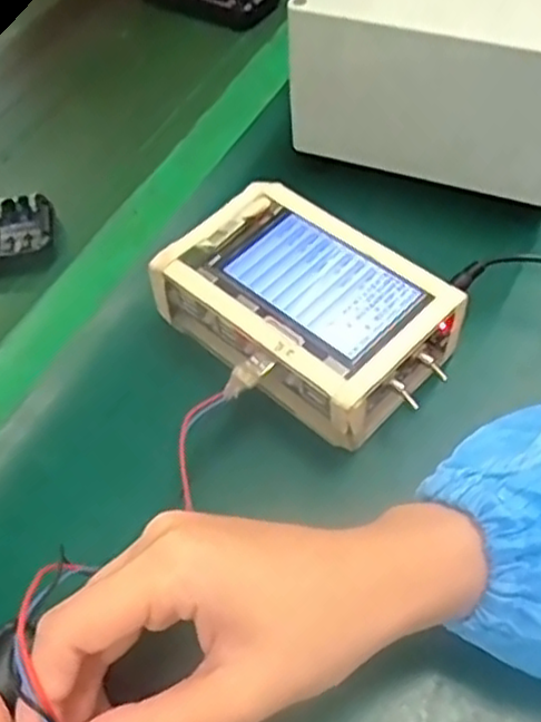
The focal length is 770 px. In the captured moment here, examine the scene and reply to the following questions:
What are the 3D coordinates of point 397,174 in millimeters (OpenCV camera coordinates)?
(76, -110, 462)

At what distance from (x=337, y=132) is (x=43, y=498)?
0.863 ft

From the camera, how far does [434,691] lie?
0.303 metres

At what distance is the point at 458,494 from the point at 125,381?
0.624 feet

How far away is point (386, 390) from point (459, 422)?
2.18 inches

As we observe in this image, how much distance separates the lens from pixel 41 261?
1.521ft

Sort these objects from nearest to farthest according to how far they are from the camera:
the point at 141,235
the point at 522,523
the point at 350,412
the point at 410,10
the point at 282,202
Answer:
1. the point at 522,523
2. the point at 350,412
3. the point at 282,202
4. the point at 141,235
5. the point at 410,10

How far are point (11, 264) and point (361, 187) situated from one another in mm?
214

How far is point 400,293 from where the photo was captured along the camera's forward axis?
374mm

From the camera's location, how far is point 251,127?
49.8cm

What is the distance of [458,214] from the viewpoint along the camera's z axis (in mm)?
459

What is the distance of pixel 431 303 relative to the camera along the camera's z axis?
370mm

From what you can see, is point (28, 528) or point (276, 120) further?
point (276, 120)

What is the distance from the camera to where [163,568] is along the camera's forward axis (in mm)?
236

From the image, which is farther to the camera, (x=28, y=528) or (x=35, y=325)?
(x=35, y=325)

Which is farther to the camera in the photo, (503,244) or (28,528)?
(503,244)

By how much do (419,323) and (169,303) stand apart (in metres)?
0.130

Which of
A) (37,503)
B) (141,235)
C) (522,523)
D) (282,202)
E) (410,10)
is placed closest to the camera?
(522,523)

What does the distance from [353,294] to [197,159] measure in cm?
17.3

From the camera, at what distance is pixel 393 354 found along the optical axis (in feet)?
1.175

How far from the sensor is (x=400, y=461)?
378 mm

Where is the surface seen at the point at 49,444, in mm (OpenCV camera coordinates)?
(-112, 42, 387)

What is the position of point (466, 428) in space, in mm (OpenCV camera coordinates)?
(101, 35, 393)
